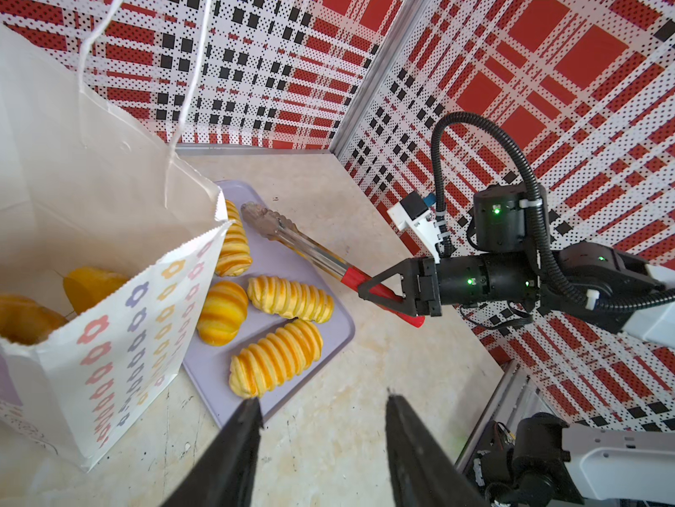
How far off is pixel 31,406 from whoever took this picture?
14.8 cm
how far is pixel 371,152 from pixel 571,133 in real life
45.9 cm
Not the pixel distance, the real one: how far is pixel 535,211 from pixel 299,412?
36.7 cm
whether pixel 299,412 is farther from the viewer than pixel 571,133
Yes or no?
No
depth from camera for pixel 535,211
30.0 cm
Depth of pixel 28,23 from the viewer?
35.5 cm
50 cm: is pixel 371,152 farther than that from the camera? Yes or no?
Yes
Give the depth of pixel 468,137 relative to the camera.
67.7 cm
